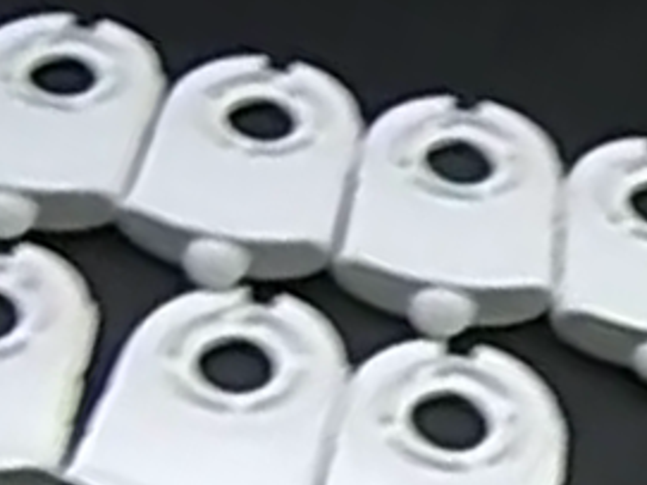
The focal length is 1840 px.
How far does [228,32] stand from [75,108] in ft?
0.197

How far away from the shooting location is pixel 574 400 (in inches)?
18.68

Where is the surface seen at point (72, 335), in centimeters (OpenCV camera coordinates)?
(-6.5, 2.4, 47.7)

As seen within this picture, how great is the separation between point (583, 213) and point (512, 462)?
88mm

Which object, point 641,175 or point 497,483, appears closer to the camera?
point 497,483

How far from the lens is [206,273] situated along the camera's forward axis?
49.1 cm

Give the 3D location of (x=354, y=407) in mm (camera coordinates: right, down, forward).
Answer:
(8, 42, 465)

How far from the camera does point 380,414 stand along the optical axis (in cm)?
46.4

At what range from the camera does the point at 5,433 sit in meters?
0.451

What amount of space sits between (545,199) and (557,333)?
0.048m

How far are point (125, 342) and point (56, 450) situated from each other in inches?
1.57

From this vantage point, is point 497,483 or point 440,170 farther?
point 440,170

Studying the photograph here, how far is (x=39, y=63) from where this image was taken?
0.541m

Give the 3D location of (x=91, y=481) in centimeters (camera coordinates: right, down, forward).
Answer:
(-5.6, 5.7, 44.3)

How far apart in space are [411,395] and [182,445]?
61 millimetres

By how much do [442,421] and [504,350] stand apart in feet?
0.098

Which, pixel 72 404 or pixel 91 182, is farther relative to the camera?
pixel 91 182

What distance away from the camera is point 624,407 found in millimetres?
475

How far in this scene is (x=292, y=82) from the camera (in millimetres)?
545

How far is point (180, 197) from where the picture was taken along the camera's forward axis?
1.660 feet

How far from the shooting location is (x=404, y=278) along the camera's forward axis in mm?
489
